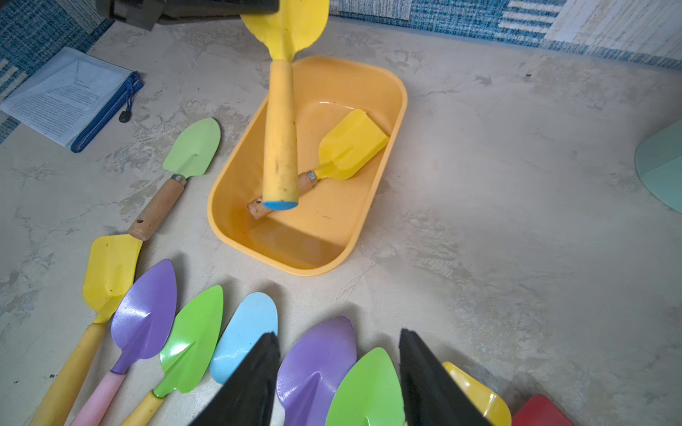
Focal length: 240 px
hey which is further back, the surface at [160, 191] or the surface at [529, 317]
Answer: the surface at [160, 191]
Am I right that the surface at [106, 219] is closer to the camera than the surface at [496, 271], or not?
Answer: no
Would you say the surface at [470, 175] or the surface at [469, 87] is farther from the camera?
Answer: the surface at [469, 87]
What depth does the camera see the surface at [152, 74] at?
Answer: about 443 millimetres
